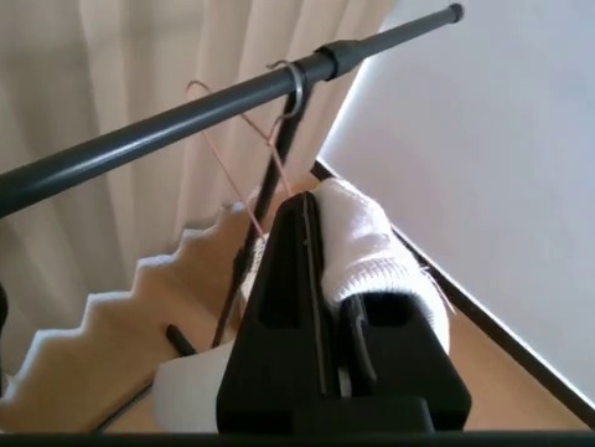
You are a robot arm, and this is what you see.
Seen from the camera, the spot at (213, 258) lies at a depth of 1.57 meters.
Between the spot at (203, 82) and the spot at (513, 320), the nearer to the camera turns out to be the spot at (203, 82).
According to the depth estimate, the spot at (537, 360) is 1.60 meters from the camera.
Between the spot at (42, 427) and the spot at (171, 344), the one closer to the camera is the spot at (42, 427).
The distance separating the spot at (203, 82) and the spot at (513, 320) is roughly 1.44 meters.
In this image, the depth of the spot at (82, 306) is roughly 1.26 meters.
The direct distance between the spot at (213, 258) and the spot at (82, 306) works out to 0.49 meters.
